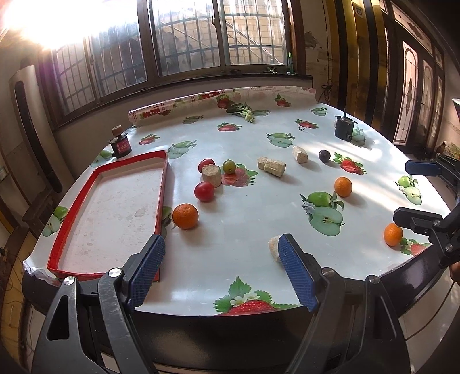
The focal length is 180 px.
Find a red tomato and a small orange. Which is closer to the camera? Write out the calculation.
Red tomato: pixel (203, 190), depth ≈ 27.4 cm
Small orange: pixel (184, 213), depth ≈ 23.3 cm
Depths: 23.3 < 27.4
Closer: small orange
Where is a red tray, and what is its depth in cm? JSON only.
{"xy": [104, 175], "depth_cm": 39.4}
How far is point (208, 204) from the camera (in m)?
0.282
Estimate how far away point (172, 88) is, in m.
1.289
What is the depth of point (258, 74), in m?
1.214
